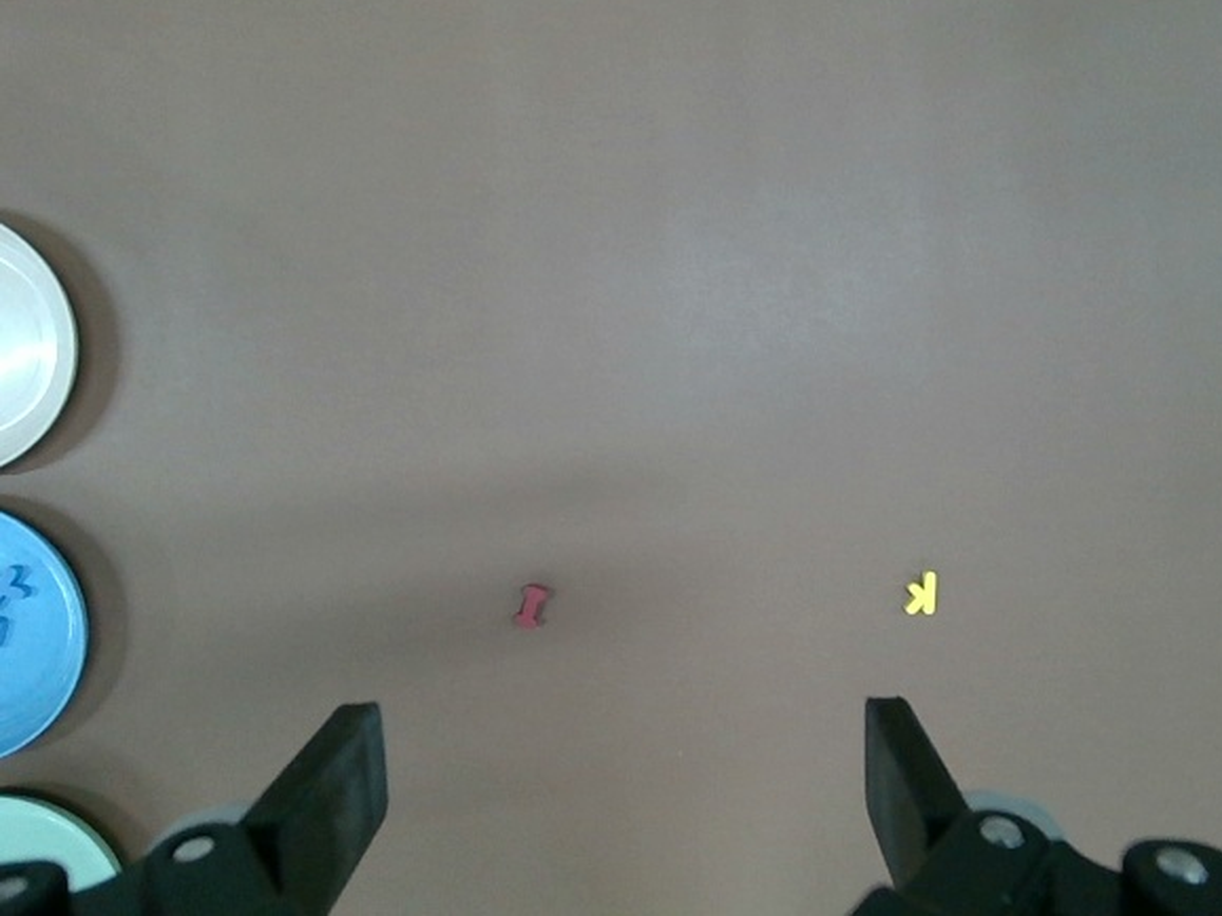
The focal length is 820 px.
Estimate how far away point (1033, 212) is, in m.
0.622
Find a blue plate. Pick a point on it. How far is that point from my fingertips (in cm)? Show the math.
Where the fingertips would meet: pixel (626, 710), depth ≈ 16.4 cm
Blue plate: pixel (45, 625), depth ≈ 61.0 cm
Ahead = object depth - fingertip depth = 61.0 - 16.4 = 44.6 cm
Right of the fingertips ≈ -46.8 cm
Down from the fingertips ≈ 10.1 cm
Distance = sqrt(ahead^2 + right^2 + down^2) = sqrt(44.6^2 + (-46.8)^2 + 10.1^2) = 65.4 cm
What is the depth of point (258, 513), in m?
0.620
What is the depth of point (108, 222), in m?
0.603
